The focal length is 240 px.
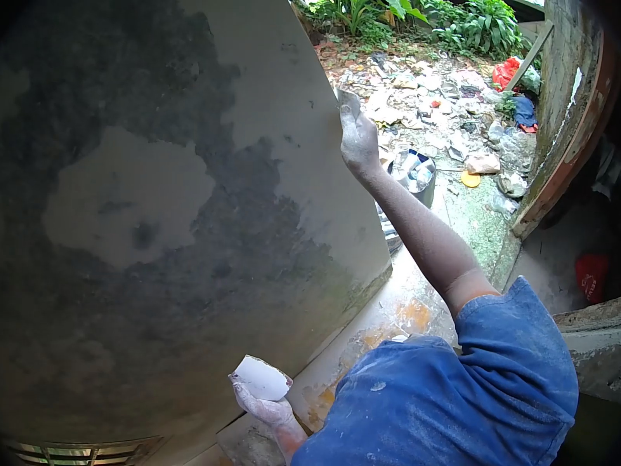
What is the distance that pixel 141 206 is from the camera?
0.755 ft

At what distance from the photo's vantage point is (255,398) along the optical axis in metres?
0.324

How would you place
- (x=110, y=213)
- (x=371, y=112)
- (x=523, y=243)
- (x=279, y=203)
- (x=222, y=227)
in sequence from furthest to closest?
(x=371, y=112) → (x=523, y=243) → (x=279, y=203) → (x=222, y=227) → (x=110, y=213)

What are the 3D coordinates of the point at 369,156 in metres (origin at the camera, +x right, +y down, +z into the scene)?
(0.087, -0.114, 0.335)

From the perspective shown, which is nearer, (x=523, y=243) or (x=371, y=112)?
(x=523, y=243)

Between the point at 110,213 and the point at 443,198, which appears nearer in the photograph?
the point at 110,213

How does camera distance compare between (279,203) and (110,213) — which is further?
(279,203)

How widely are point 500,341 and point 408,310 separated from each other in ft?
4.280

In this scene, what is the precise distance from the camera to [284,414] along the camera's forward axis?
12.73 inches

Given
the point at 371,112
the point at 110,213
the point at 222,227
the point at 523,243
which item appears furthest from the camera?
the point at 371,112

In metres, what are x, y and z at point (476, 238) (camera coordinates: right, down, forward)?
(1.113, 0.020, 1.320)

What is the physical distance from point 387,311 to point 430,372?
4.191 feet

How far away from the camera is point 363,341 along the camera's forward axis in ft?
4.439

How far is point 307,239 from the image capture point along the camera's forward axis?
0.528 m

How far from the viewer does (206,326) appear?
44.2 cm

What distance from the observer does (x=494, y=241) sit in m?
1.256

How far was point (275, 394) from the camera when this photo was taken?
0.340 meters

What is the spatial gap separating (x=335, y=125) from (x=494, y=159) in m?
1.780

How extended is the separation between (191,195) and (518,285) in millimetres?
416

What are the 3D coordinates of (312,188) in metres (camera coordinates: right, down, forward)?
(0.003, -0.083, 0.438)

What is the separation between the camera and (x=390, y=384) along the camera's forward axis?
24.7 centimetres

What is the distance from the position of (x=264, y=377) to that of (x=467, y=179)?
1.837 meters

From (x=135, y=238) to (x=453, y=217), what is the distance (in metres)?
1.714
